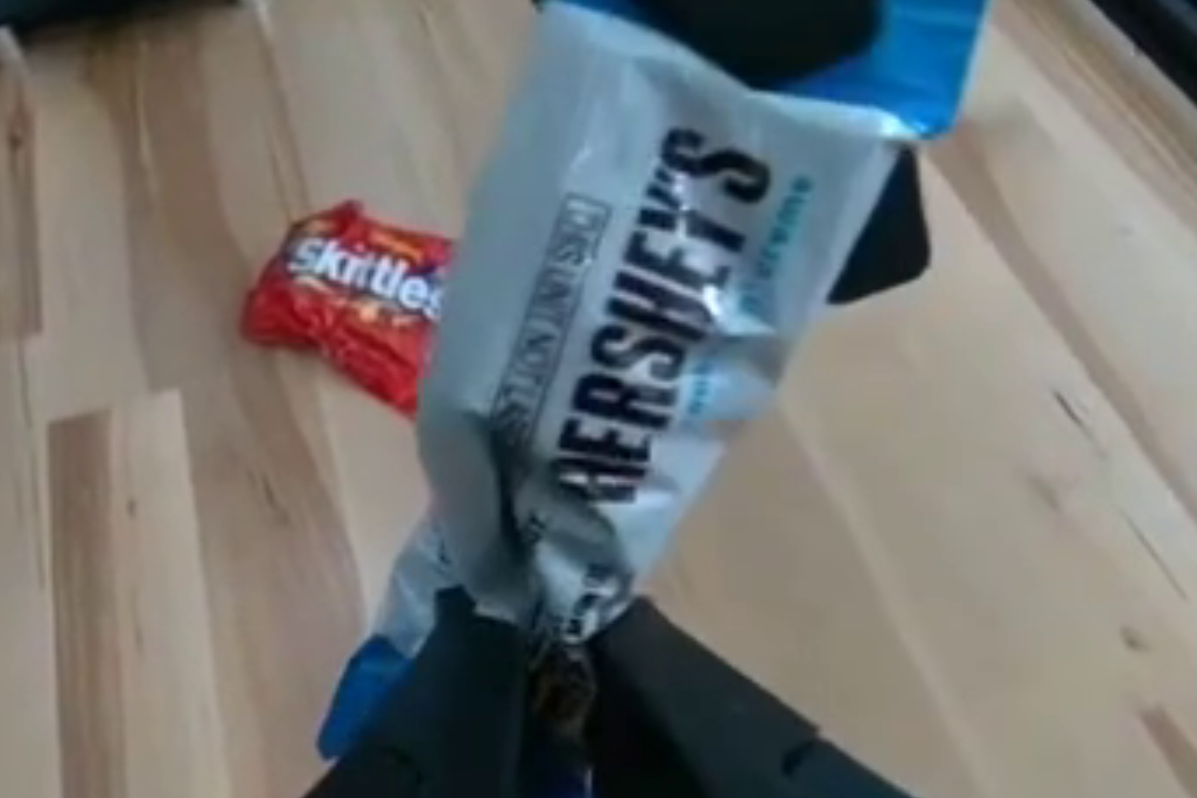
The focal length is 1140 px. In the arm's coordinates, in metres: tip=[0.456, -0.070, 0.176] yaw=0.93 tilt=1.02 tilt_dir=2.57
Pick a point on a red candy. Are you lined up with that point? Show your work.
Red candy: pixel (348, 295)
Spot straight below the gripper: (576, 641)
Offset right in the image ≈ -0.067 m
Offset up in the image ≈ 0.209 m
Image right, in the arm's axes = (cos(yaw), sin(yaw)) = (cos(0.93), sin(0.93)) = (0.598, 0.802)
Image up, in the arm's axes = (-sin(yaw), cos(yaw)) = (-0.802, 0.598)
Move = offset right · image right + offset up · image up = -0.067 · (0.598, 0.802) + 0.209 · (-0.802, 0.598) = (-0.208, 0.071) m
Goal = tip + move = (0.456, -0.070) + (-0.208, 0.071) = (0.248, 0.001) m
Length of the move = √((-0.208)² + 0.071²) = 0.220 m
Lined up (within 0.02 m)? 0.220 ≥ 0.02, so no
